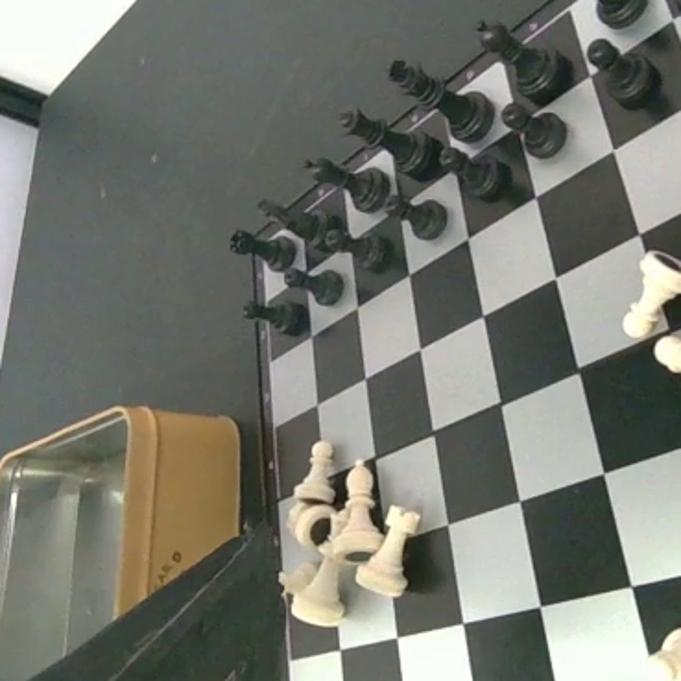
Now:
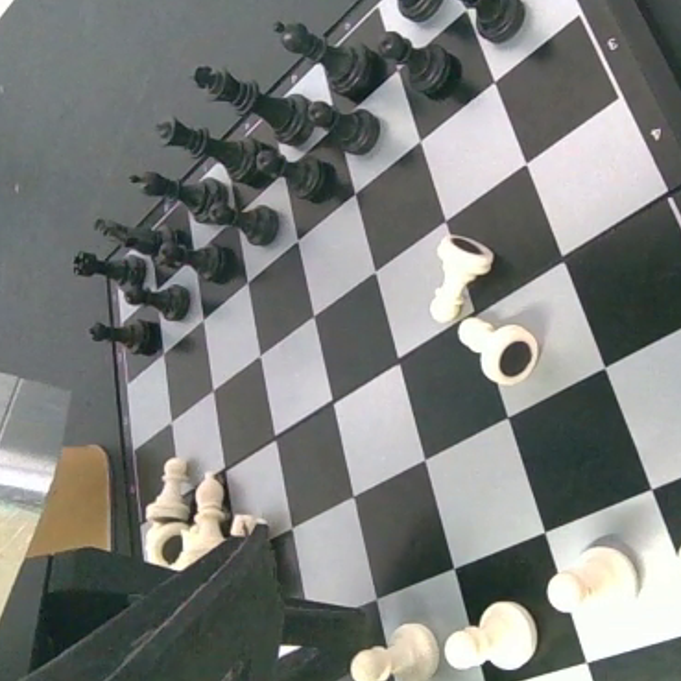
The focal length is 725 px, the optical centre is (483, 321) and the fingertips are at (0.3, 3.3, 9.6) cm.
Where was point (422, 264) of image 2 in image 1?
[609, 275]
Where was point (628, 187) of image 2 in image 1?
out of view
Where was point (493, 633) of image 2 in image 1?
out of view
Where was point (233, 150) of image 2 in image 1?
[404, 142]
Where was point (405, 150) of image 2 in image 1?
[595, 158]
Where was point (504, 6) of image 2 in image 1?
out of view
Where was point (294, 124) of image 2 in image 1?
[473, 122]
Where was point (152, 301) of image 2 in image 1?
[308, 285]
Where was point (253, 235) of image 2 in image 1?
[422, 228]
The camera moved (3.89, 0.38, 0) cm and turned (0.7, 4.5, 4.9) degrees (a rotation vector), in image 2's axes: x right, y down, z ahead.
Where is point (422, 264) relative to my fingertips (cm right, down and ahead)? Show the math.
Same point in image 1: (609, 275)
Lens distortion: small
Corrected for the turn = (609, 275) rotated by (-0.7, -4.5, -4.9) degrees = (547, 276)
Disparity in x = 547 − 422 = 125 px
Pixels from centre = 547 − 483 = 64 px
Depth = (focal length × move right − pixels from centre × move ahead) ÷ disparity = (725 × 3.89 − 64 × 0) ÷ 125 = (2820.25 − 0) ÷ 125 = 2820.25 ÷ 125 = 22.6 cm
Right of the camera = (x − centre x) × depth ÷ focal length = (422 − 483) × 22.6 ÷ 725 = -1.9 cm
Down from the camera = (y − centre y) × depth ÷ focal length = (264 − 321) × 22.6 ÷ 725 = -1.8 cm
Offset = (right, down, depth) − fingertips = (-1.9, -1.8, 22.6) − (0.3, 3.3, 9.6) = (-2.2, -5.1, 13.0) cm
Between the fingers? no
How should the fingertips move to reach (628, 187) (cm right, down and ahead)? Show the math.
Same point in image 1: out of view, so can't triangulate
Depth by eye ≈ 18.5 cm
Right of the camera = (x − centre x) × depth ÷ focal length = (628 − 483) × 18.5 ÷ 725 = 3.7 cm
Down from the camera = (y − centre y) × depth ÷ focal length = (187 − 321) × 18.5 ÷ 725 = -3.4 cm
Offset = (right, down, depth) − fingertips = (3.7, -3.4, 18.5) − (0.3, 3.3, 9.6) = (3.4, -6.7, 8.9) cm
Between the fingers? no
